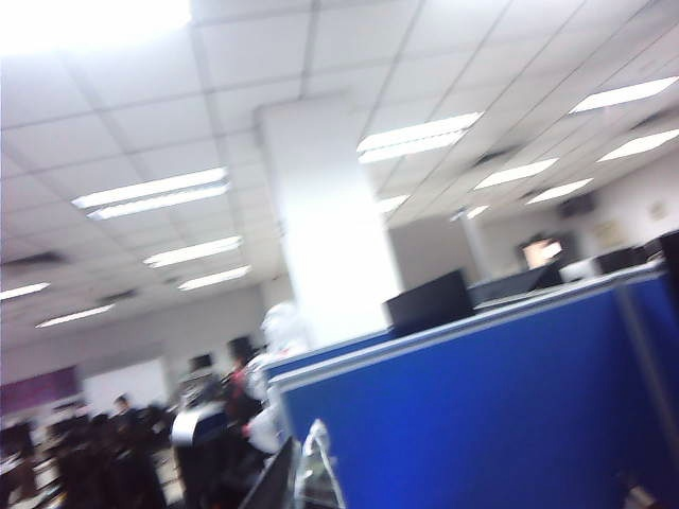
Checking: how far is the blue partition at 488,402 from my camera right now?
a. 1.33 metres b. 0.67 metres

b

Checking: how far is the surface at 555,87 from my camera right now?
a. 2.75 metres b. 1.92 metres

a

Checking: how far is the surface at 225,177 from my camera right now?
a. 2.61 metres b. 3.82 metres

a

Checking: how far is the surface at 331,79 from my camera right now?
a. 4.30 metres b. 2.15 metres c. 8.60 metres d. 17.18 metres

b

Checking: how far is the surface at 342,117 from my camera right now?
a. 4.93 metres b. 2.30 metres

b

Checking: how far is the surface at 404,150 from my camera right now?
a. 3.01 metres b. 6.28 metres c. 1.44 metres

a

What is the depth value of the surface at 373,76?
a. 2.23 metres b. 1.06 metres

a

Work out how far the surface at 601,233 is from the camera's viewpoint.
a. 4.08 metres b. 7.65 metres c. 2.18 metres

a

